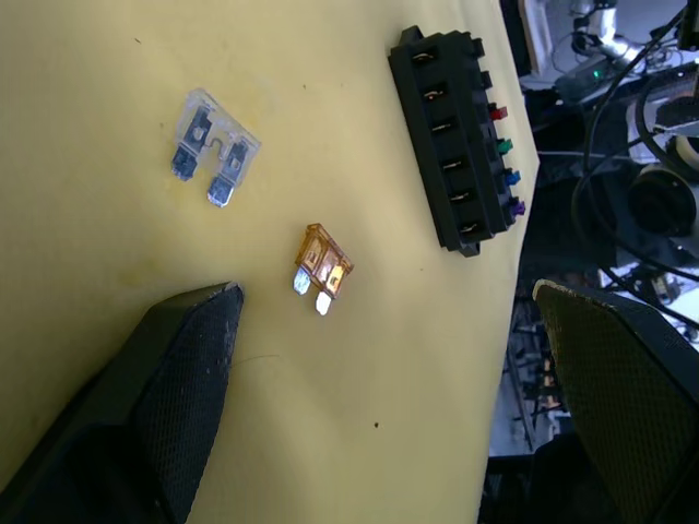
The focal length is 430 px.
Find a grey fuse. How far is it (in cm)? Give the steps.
Location: (215, 147)
Edge pixels: (178, 124), (245, 174)
Span in the image = sqrt((245 - 178)^2 + (174 - 124)^2) = 84 px
Physical span: about 1.8 cm
Distance from the camera = focal length * physical span / span in the image = 430 * 1.8 / 84 = 9.2 cm
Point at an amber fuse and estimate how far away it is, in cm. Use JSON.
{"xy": [322, 263], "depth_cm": 12.0}
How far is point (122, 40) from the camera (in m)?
0.082
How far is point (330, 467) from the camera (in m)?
0.109
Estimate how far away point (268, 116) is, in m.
0.114
